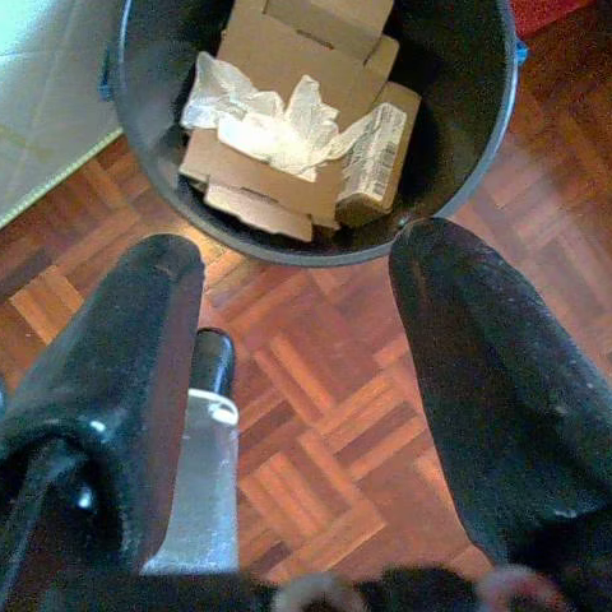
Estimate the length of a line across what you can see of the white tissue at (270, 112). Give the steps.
True size ≈ 15.8 cm
Edge pixels: (195, 79), (350, 148)
Apparent size = sqrt((350 - 195)^2 + (148 - 79)^2) = 170 px
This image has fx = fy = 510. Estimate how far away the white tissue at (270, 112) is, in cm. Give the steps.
Depth = focal length * true size / apparent size = 510 * 15.8 / 170 = 47.4 cm
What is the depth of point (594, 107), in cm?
68.6
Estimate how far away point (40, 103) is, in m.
0.502
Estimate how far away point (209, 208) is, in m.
0.447
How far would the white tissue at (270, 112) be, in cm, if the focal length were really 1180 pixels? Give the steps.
Depth = focal length * true size / apparent size = 1180 * 15.8 / 170 = 109.7 cm
